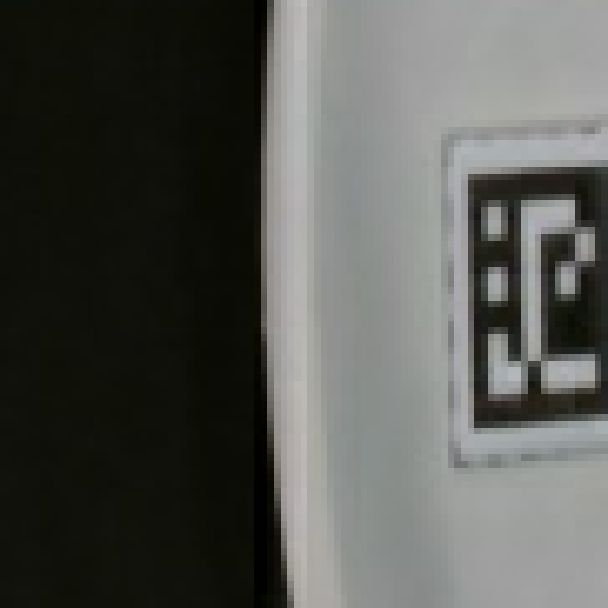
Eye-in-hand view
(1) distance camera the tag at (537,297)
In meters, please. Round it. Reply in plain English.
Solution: Seen from the camera, the tag at (537,297) lies at a depth of 0.14 m.
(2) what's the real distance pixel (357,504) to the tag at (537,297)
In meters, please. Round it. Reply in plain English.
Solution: Pixel (357,504) and the tag at (537,297) are 0.03 m apart.
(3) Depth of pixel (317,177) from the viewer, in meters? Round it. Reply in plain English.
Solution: Relative to the camera, pixel (317,177) sits at a depth of 0.13 m.
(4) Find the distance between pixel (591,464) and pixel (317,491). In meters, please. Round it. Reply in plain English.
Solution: The estimated distance from pixel (317,491) to pixel (591,464) is 0.04 m.
